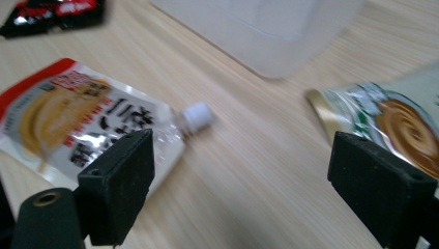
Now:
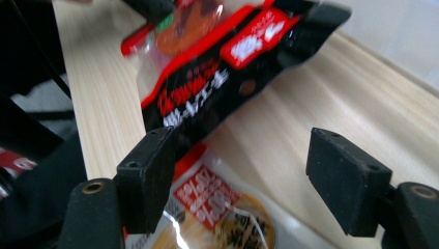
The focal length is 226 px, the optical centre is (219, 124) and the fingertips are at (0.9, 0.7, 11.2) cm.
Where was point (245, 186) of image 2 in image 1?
[100, 75]
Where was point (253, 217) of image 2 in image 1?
[99, 84]
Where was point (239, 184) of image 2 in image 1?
[97, 74]
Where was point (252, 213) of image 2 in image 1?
[99, 83]
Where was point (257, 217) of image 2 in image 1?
[101, 84]
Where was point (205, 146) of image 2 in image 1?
[74, 61]
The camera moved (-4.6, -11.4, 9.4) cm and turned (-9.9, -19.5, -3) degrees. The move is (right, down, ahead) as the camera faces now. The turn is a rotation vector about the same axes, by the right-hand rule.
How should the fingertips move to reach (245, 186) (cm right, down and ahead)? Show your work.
Same point in image 1: (100, 75)
Lens distortion: small
Corrected for the turn = (100, 75) rotated by (9.9, 19.5, 3) degrees = (186, 36)
Shift in y = 36 - 186 = -150 px
Pixels from centre = 36 - 124 = -88 px
Depth = (focal length * move down - pixels from centre * move ahead) / shift = (226 * (-11.4) - (-88) * 9.4) / (-150) = (-2576.4 - (-827.2)) / (-150) = -1749.2 / (-150) = 11.7 cm
Right of the camera = (x - centre x) * depth / focal length = (245 - 219) * 11.7 / 226 = 1.3 cm
Down from the camera = (y - centre y) * depth / focal length = (186 - 124) * 11.7 / 226 = 3.2 cm
Offset = (right, down, depth) - fingertips = (1.3, 3.2, 11.7) - (0.9, 0.7, 11.2) = (0.4, 2.5, 0.5) cm
Would closing now pinch that exact spot? no
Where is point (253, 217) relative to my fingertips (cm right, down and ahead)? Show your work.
Same point in image 1: (99, 84)
Lens distortion: small
Corrected for the turn = (99, 84) rotated by (9.9, 19.5, 3) degrees = (185, 45)
Shift in y = 45 - 217 = -172 px
Pixels from centre = 45 - 124 = -79 px
Depth = (focal length * move down - pixels from centre * move ahead) / shift = (226 * (-11.4) - (-79) * 9.4) / (-172) = (-2576.4 - (-742.6)) / (-172) = -1833.8 / (-172) = 10.7 cm
Right of the camera = (x - centre x) * depth / focal length = (253 - 219) * 10.7 / 226 = 1.6 cm
Down from the camera = (y - centre y) * depth / focal length = (217 - 124) * 10.7 / 226 = 4.4 cm
Offset = (right, down, depth) - fingertips = (1.6, 4.4, 10.7) - (0.9, 0.7, 11.2) = (0.7, 3.7, -0.5) cm
Would closing now pinch that exact spot? no
